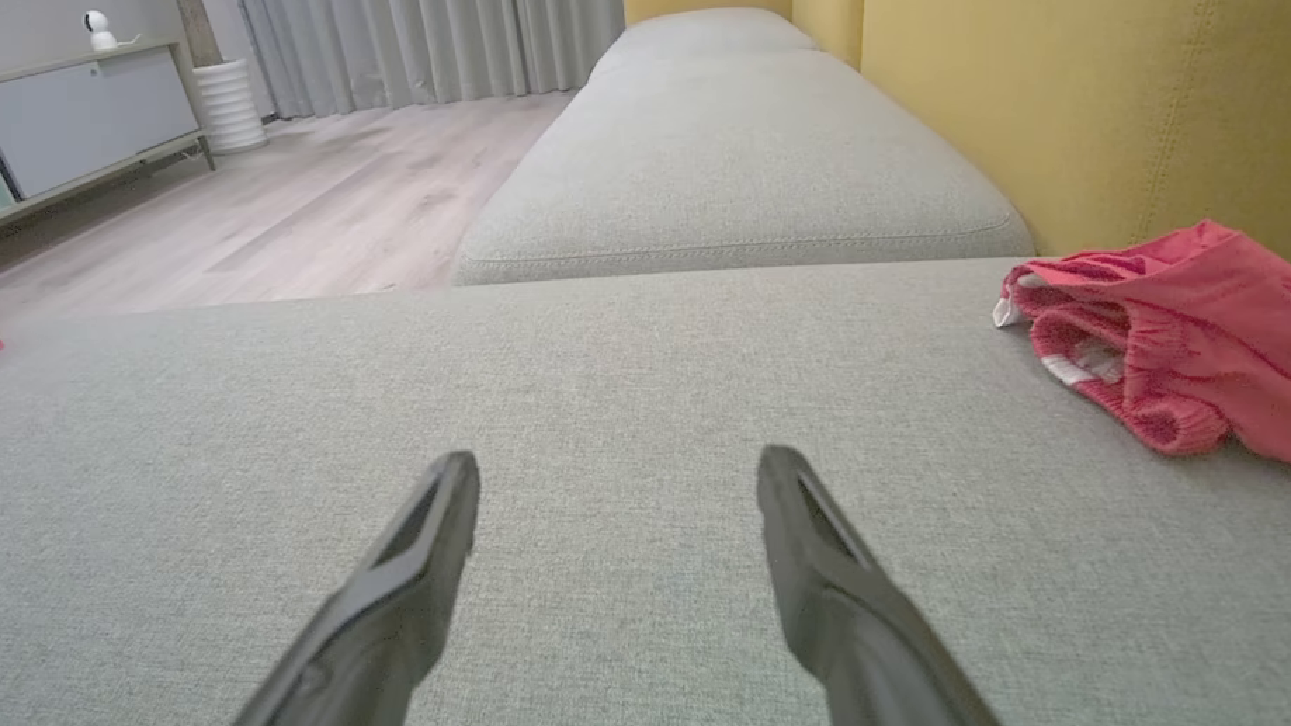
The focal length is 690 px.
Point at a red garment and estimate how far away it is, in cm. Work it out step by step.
Location: (1190, 333)
Edges: (1244, 442), (1276, 256)
Apparent size = √((1276 − 1244)² + (442 − 256)²) = 189 px
True size ≈ 6.7 cm
Distance = focal length × true size / apparent size = 690 × 6.7 / 189 = 24.5 cm
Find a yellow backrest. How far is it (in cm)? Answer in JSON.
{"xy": [1190, 34], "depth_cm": 46.0}
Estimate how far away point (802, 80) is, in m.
1.077
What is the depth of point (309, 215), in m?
2.118
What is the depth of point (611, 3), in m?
3.329
